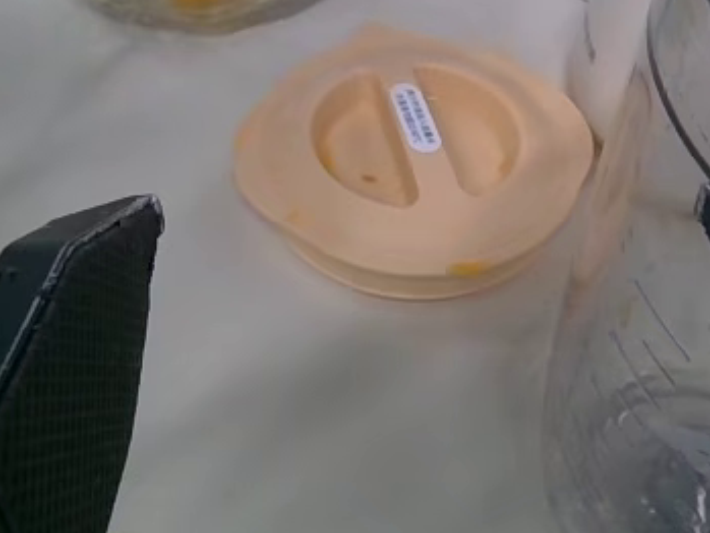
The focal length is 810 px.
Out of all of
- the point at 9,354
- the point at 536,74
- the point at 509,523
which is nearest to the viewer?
the point at 9,354

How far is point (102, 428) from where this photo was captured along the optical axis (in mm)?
79

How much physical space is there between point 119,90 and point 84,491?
304mm

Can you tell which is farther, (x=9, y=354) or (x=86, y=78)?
(x=86, y=78)

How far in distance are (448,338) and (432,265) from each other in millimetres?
25

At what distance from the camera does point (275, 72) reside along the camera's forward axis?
363mm

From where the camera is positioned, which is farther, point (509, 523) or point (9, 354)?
point (509, 523)

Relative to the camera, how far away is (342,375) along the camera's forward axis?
0.267 m

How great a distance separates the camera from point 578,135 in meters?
0.324

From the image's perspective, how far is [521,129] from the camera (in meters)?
0.317

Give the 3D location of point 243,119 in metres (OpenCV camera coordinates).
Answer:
(-0.048, -0.064, 0.343)

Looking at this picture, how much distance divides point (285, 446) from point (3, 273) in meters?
0.184

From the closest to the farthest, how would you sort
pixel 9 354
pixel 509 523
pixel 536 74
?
1. pixel 9 354
2. pixel 509 523
3. pixel 536 74

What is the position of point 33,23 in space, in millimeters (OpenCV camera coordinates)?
(-156, -118, 379)

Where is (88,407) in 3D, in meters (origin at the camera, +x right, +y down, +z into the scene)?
(-0.025, 0.013, 0.076)

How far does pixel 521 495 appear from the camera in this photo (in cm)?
24.3

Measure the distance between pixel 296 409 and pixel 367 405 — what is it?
0.074ft

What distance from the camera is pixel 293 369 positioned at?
0.268 meters

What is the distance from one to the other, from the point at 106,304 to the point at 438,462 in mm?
183

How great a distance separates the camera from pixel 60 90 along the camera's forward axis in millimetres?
351

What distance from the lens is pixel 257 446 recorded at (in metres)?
0.250

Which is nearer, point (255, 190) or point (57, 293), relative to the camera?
point (57, 293)

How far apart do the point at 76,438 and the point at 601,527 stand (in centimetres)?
19.8
